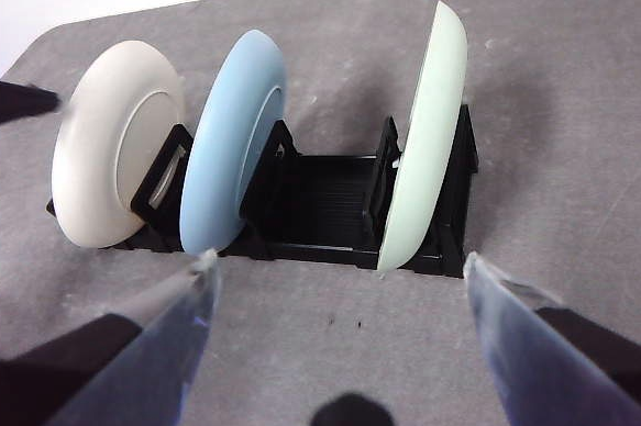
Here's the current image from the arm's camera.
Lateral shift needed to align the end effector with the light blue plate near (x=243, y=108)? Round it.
left 3 inches
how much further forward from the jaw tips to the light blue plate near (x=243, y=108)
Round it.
roughly 9 inches
